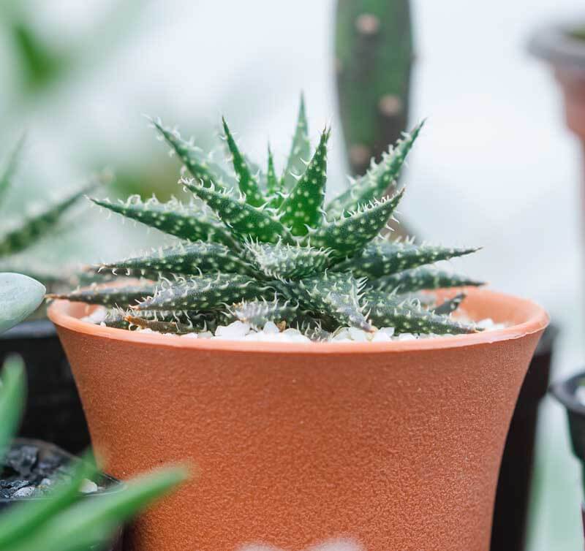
- length estimate for the pot rim at pixel <256, 346>: 91 millimetres
- the spiky succulent leaf at pixel <183, 260> depth (from camera): 243 millimetres
- length estimate for the aloe rosette: 82 millimetres
